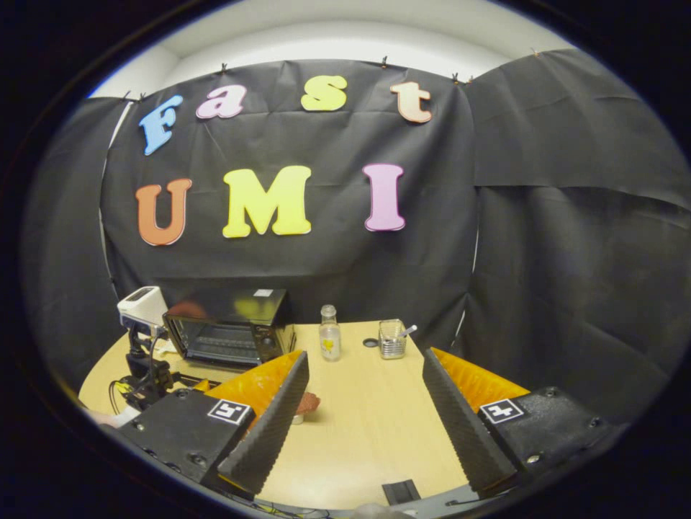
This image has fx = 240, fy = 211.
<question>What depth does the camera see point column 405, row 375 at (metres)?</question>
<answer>0.530</answer>
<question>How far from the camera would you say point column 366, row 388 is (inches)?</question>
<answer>19.4</answer>
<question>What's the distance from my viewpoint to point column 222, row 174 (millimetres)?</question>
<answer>773</answer>
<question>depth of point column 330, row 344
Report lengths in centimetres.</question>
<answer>59.6</answer>
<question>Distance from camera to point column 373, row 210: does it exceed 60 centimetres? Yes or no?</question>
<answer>yes</answer>
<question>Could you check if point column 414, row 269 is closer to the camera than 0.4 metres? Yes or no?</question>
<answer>no</answer>
